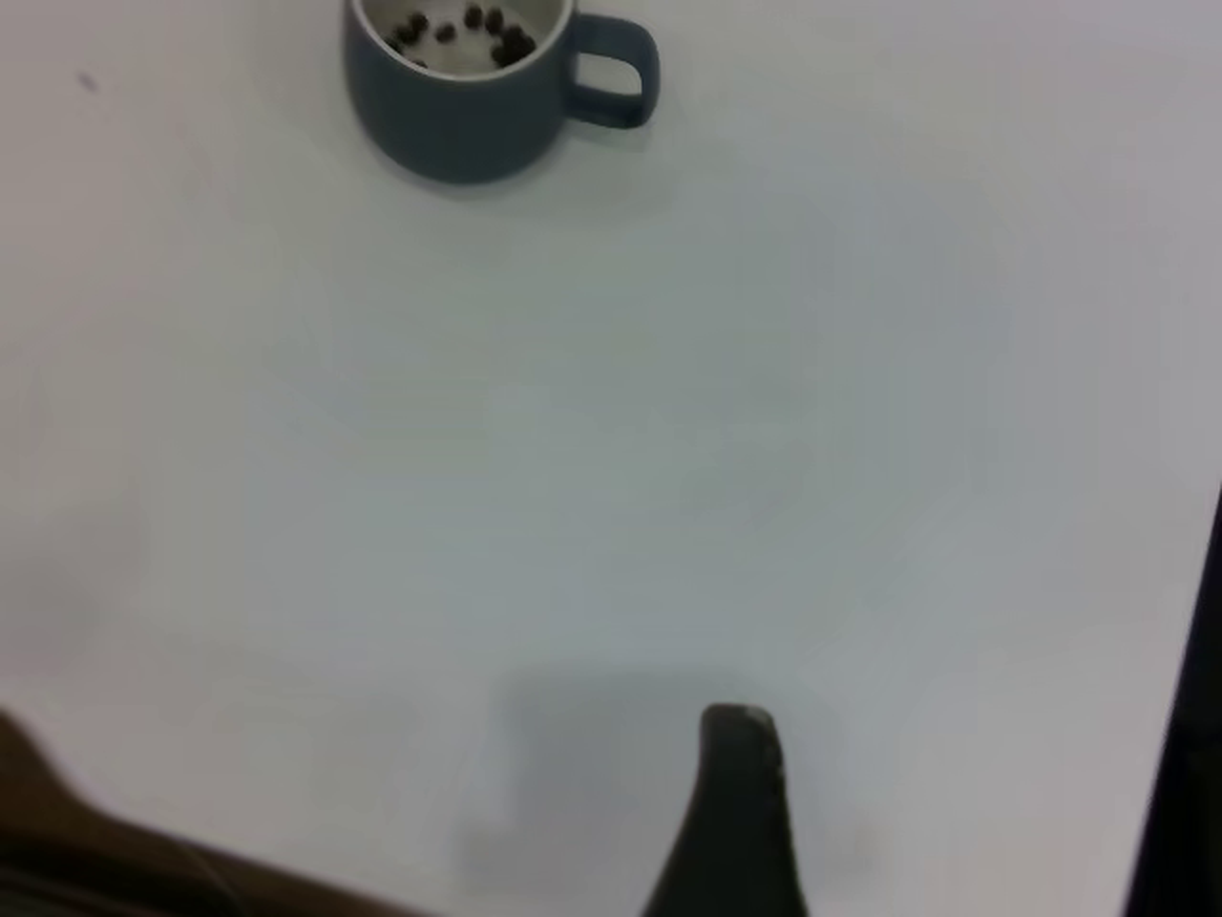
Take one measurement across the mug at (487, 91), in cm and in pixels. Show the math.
Actual span ≈ 12.7 cm
Edge pixels: (350, 91), (657, 91)
Span in pixels = 657 − 350 = 307 px
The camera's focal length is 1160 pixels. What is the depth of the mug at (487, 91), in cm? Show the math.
Depth = focal length × actual span / span in pixels = 1160 × 12.7 / 307 = 48.0 cm
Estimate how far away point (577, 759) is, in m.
0.46
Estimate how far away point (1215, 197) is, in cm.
53.7
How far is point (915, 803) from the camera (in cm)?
47.1
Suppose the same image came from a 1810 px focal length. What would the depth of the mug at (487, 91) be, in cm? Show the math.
Depth = focal length × actual span / span in pixels = 1810 × 12.7 / 307 = 74.9 cm
